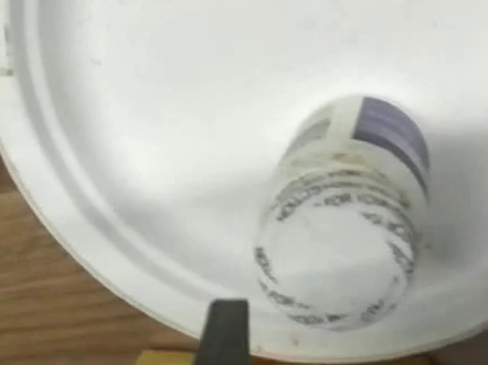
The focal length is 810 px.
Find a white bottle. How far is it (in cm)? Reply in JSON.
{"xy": [341, 218], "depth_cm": 19.0}
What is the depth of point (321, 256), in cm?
19.5
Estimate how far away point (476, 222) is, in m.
0.271
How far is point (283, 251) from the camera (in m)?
0.196
